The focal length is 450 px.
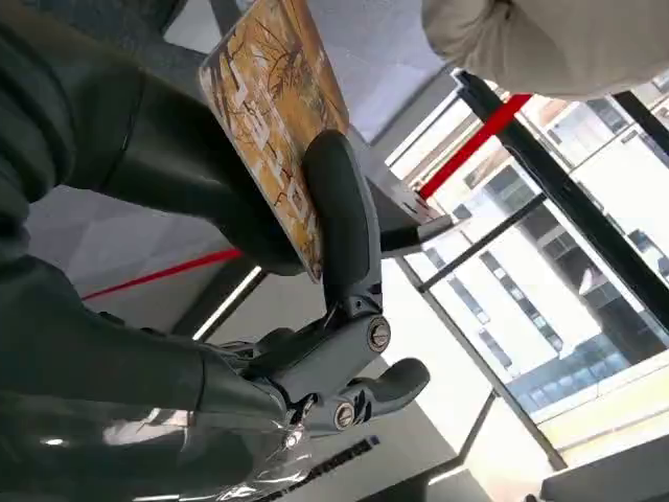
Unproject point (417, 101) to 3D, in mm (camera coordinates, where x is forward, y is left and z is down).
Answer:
(3590, -664, -1188)

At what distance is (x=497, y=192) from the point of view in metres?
3.616

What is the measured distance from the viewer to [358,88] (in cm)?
272.8

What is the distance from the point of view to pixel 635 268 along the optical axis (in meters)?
2.989

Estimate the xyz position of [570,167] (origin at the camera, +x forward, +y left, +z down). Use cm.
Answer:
(317.5, -168.4, -59.5)

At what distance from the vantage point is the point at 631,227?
303.7cm

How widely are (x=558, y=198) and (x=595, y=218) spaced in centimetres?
27.8

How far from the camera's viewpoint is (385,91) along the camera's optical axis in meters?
3.025

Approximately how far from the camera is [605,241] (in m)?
3.070

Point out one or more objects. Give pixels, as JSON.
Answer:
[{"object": "card", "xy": [270, 117]}]

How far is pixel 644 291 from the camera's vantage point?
9.709ft

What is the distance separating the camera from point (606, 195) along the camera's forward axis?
308.7cm
